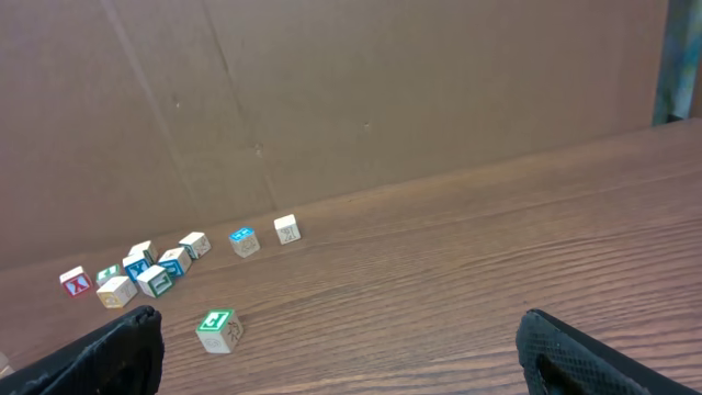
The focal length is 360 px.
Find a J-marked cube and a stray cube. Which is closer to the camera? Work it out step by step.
J-marked cube: at (221, 329), depth ≈ 34.6 cm
Stray cube: at (155, 281), depth ≈ 47.5 cm
Depths: 34.6 < 47.5
Closer to the camera: J-marked cube
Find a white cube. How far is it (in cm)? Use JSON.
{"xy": [286, 224], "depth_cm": 51.6}
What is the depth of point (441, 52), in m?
0.53
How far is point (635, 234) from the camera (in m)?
0.37
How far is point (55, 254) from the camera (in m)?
0.72
